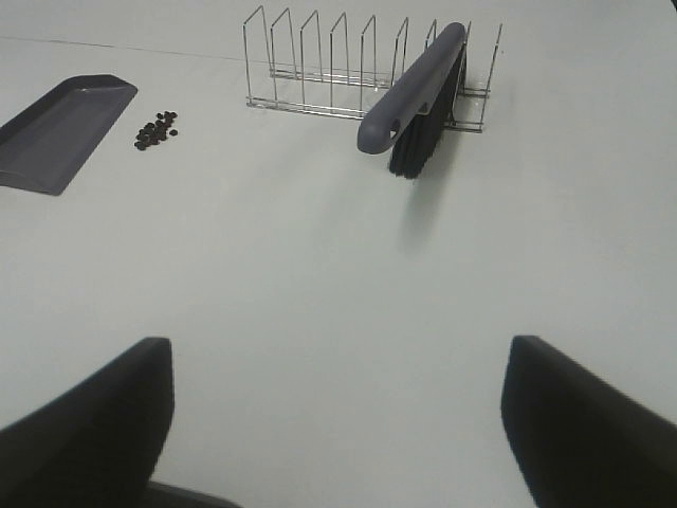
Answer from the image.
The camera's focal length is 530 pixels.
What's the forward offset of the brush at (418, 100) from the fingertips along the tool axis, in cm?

39 centimetres forward.

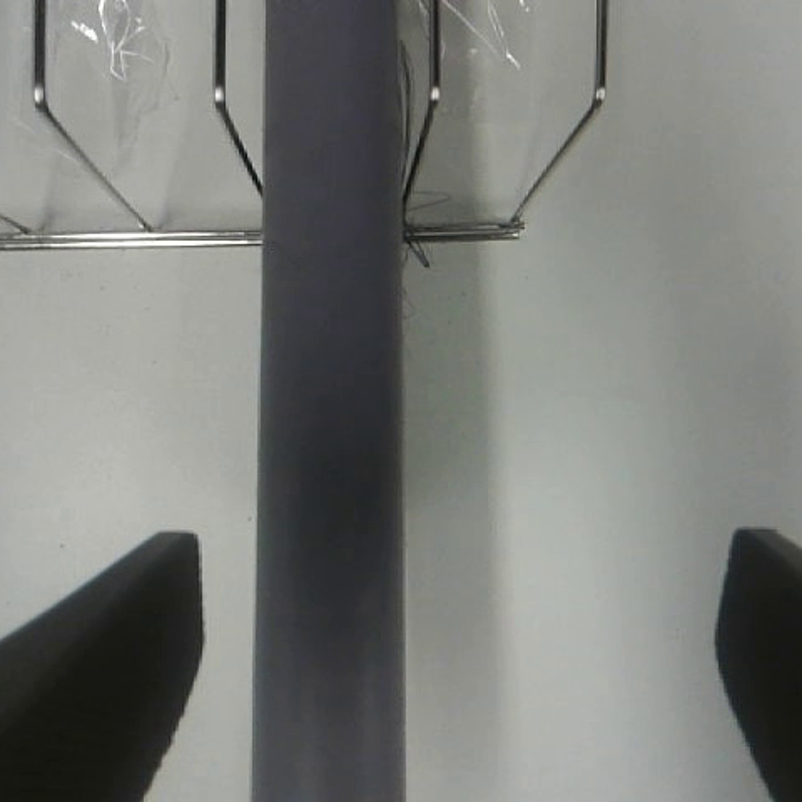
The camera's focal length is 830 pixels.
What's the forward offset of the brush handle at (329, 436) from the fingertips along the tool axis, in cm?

4 centimetres forward.

